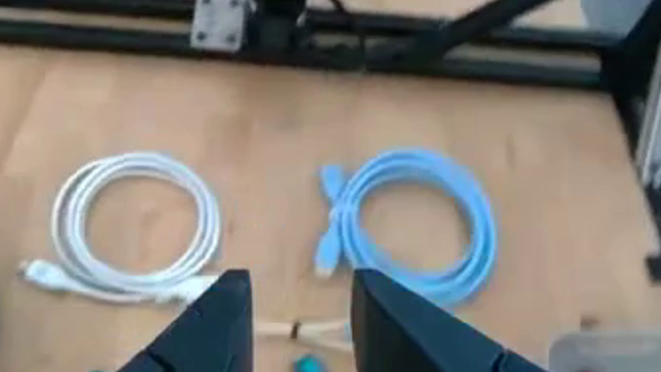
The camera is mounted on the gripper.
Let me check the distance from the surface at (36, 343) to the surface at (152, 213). Approx. 143 millimetres
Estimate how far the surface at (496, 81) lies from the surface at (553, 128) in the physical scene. Approx. 73 millimetres
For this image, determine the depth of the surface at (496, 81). Approx. 686 millimetres
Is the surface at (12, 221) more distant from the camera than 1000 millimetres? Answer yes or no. No
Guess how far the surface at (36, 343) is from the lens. Approx. 463 millimetres
